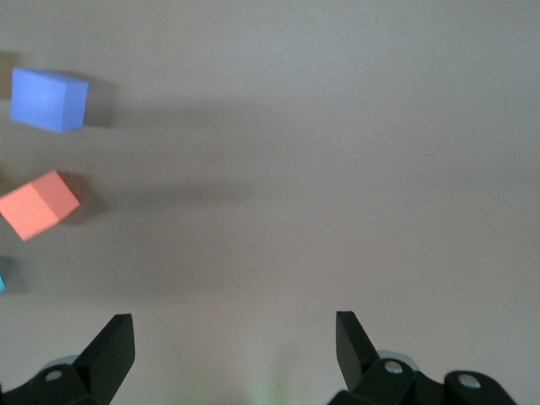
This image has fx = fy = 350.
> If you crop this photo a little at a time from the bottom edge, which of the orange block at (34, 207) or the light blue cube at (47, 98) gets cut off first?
The orange block.
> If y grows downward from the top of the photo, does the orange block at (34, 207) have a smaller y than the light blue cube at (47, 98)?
No.
